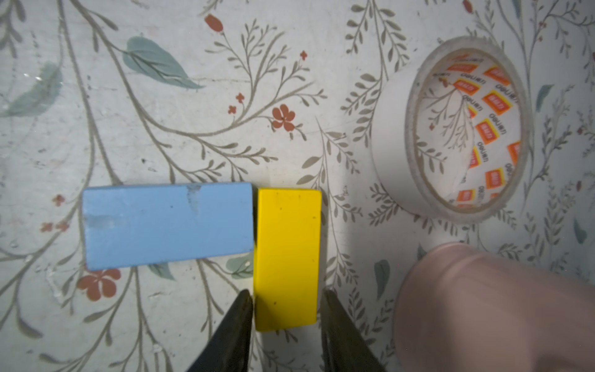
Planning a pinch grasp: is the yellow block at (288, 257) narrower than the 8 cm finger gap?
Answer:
yes
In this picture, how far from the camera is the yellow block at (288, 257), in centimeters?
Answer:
9.6 cm
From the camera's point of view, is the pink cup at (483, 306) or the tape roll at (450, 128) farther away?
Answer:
the tape roll
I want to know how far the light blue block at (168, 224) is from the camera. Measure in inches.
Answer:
3.2 in
